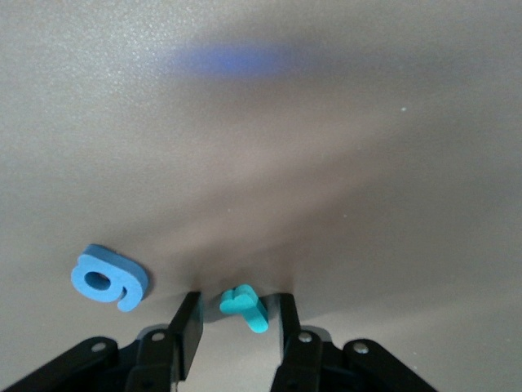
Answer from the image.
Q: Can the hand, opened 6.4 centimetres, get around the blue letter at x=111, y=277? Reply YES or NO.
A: YES
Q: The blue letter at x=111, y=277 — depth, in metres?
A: Maybe 0.140 metres.
